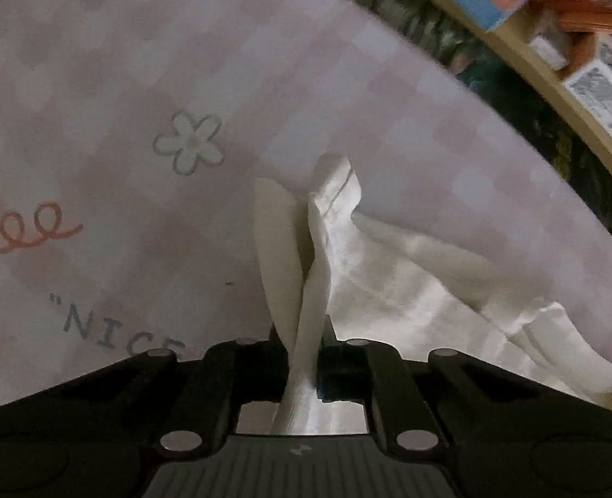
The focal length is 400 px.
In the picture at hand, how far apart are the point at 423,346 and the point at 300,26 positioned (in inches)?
8.09

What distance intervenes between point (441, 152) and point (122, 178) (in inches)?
7.40

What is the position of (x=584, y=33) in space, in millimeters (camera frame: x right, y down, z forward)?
(212, -158, 217)

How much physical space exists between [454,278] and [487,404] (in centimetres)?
14.4

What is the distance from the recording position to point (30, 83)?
18.7 centimetres

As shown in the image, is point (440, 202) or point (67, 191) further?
point (440, 202)

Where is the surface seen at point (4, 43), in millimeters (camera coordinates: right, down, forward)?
(-201, -134, 186)

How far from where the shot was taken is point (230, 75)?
0.709 ft

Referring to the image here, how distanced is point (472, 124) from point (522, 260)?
0.097 meters

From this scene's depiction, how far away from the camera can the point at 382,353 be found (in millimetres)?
90

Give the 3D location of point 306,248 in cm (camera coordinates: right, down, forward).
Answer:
(0.0, 0.0, 13.6)

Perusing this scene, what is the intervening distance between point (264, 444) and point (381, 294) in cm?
12.9

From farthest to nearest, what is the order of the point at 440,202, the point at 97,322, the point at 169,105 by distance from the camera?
1. the point at 440,202
2. the point at 169,105
3. the point at 97,322

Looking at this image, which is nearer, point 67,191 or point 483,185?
point 67,191

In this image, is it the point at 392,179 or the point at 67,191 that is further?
the point at 392,179

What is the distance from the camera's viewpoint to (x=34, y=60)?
19.0 cm

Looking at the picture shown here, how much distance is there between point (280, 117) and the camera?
0.716 feet

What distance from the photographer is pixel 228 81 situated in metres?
0.215

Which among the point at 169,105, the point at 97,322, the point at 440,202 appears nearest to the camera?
the point at 97,322

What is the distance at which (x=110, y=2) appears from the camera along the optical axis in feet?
0.680

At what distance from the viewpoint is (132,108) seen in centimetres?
20.0

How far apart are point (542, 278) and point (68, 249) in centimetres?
28.9

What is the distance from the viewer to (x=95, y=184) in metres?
0.189
